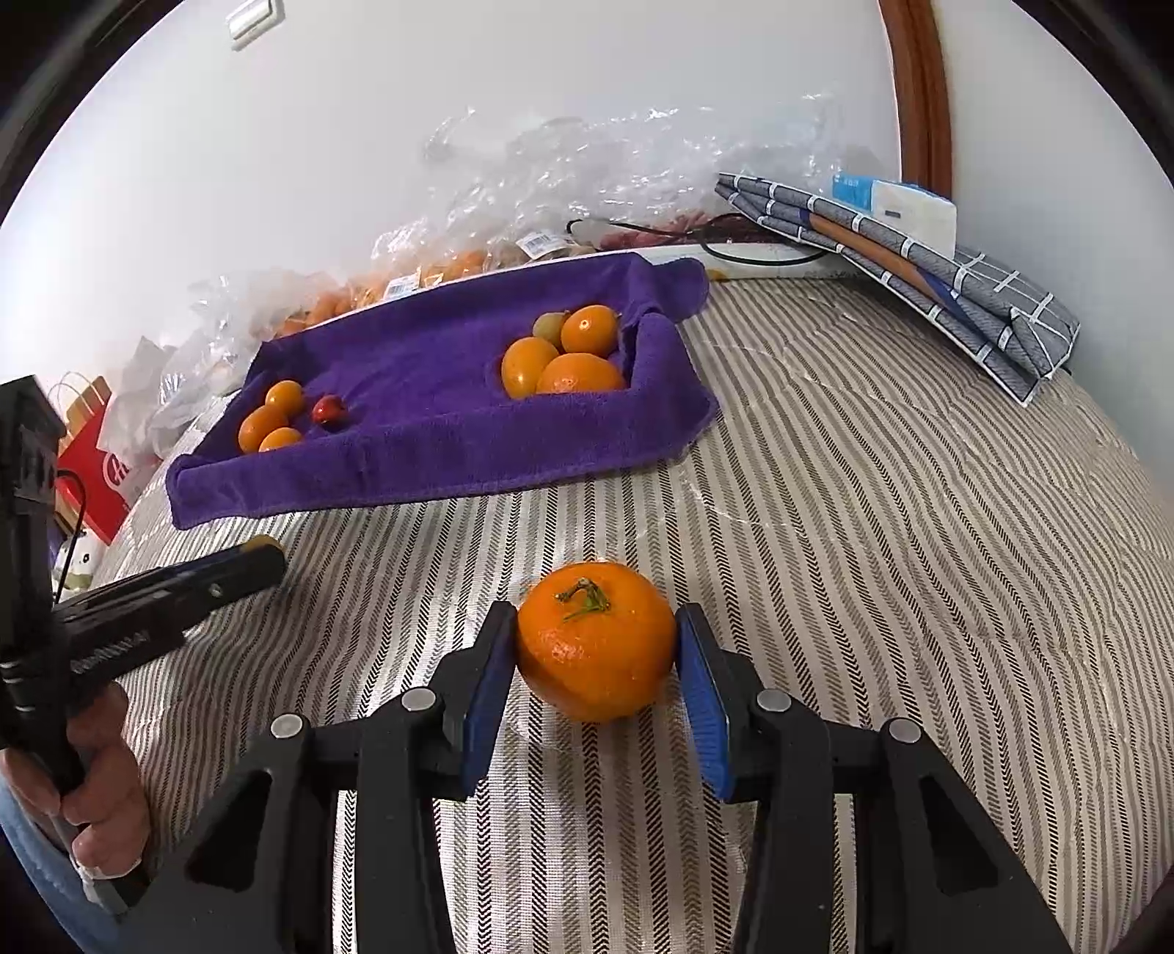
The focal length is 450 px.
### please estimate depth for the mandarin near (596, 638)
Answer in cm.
roughly 10.0 cm

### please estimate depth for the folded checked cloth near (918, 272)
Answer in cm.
roughly 20.9 cm

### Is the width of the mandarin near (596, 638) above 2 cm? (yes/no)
yes

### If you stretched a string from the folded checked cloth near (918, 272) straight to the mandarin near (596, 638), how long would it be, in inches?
roughly 11.6 in

